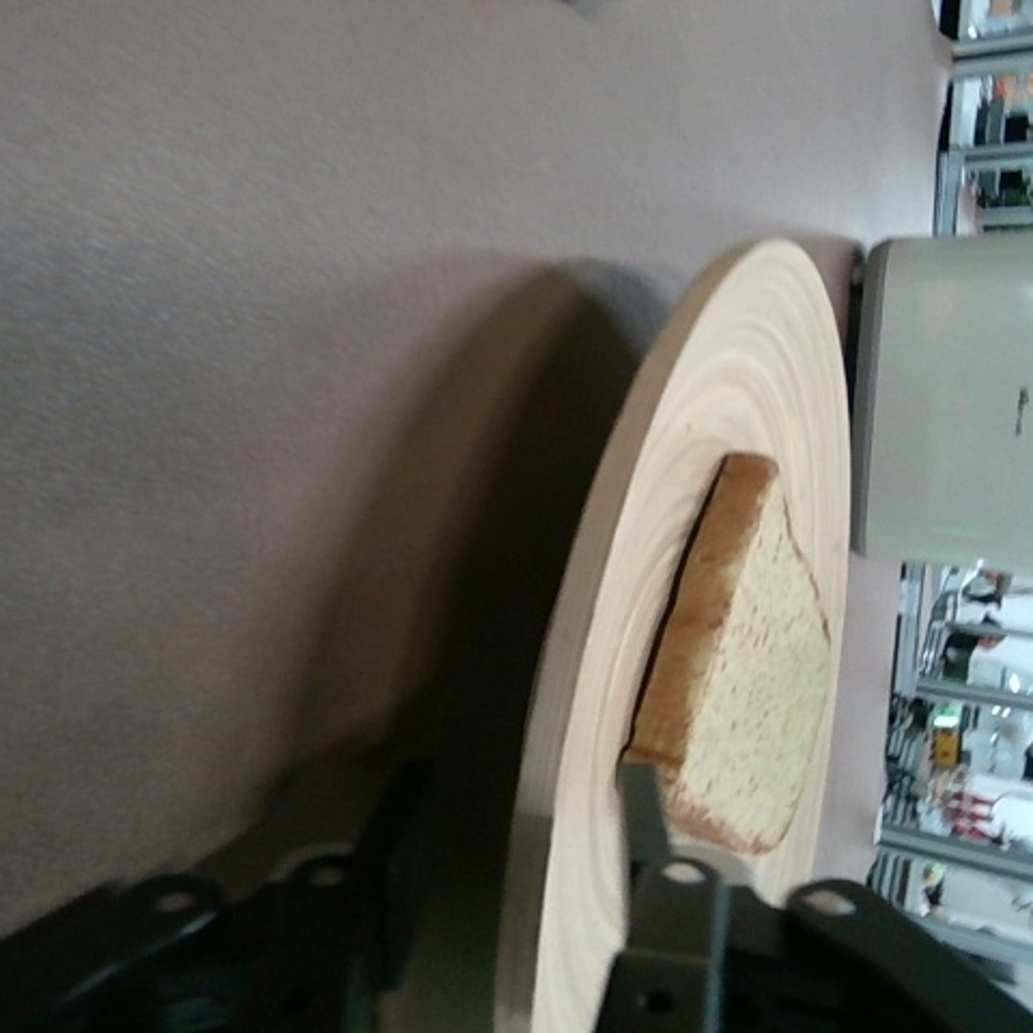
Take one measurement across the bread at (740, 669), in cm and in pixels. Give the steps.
Real size ≈ 11.1 cm
Edges: (695, 835), (785, 510)
Size in pixels = √((785 - 695)² + (835 - 510)²) = 337 px
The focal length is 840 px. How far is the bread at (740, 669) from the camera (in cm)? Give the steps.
Depth = focal length × real size / size in pixels = 840 × 11.1 / 337 = 27.7 cm
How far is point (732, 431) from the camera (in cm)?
27.2
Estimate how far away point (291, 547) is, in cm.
13.6
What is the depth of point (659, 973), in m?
0.089
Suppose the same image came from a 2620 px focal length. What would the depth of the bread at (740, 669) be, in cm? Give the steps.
Depth = focal length × real size / size in pixels = 2620 × 11.1 / 337 = 86.3 cm
